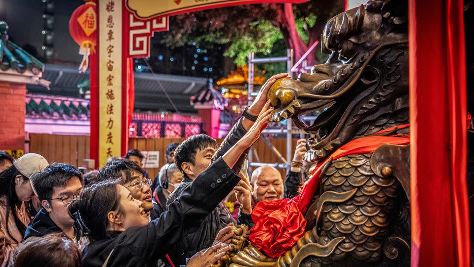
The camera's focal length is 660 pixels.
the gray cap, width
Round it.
0.2 m
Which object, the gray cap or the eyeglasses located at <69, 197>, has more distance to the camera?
the gray cap
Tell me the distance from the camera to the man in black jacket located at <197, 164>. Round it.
3.4 m
